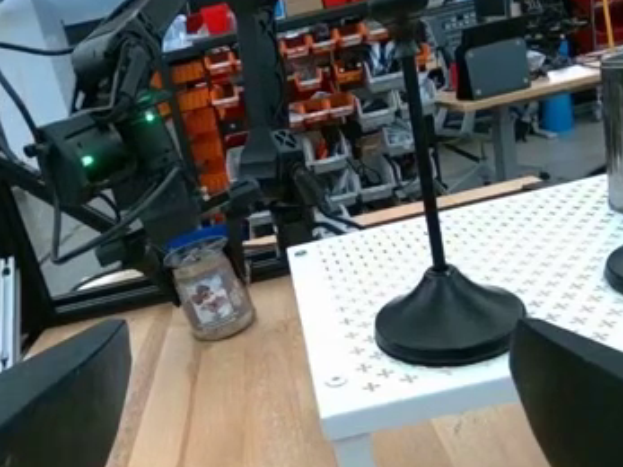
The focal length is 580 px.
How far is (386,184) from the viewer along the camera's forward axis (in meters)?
2.525

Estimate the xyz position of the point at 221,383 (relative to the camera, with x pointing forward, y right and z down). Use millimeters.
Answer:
(539, -85, 141)

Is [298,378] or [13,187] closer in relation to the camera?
[298,378]

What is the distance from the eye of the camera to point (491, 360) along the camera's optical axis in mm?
250

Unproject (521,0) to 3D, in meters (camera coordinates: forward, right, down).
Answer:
(4.540, 1.577, -1.759)

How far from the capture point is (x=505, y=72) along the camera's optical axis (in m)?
2.330

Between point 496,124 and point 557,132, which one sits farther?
point 557,132

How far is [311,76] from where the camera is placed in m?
2.430

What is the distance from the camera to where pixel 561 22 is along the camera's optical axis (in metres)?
2.705

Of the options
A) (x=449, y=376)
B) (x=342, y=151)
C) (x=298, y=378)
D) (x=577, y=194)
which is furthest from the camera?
(x=342, y=151)

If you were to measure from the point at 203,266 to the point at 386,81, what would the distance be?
195.9 centimetres

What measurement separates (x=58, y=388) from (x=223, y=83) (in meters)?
2.501

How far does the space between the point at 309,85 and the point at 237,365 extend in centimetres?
201.9

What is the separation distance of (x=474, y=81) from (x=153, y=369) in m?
2.054

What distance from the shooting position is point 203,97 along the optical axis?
2501 millimetres

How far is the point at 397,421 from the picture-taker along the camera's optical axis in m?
0.241

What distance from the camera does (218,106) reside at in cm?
247.4

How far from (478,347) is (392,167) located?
231.2cm

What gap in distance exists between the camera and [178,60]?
96.35 inches

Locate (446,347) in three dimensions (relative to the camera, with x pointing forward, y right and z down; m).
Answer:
(0.252, 0.057, 0.049)

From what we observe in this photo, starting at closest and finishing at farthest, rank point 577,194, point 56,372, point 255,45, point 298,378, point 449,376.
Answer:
point 56,372 < point 449,376 < point 577,194 < point 298,378 < point 255,45
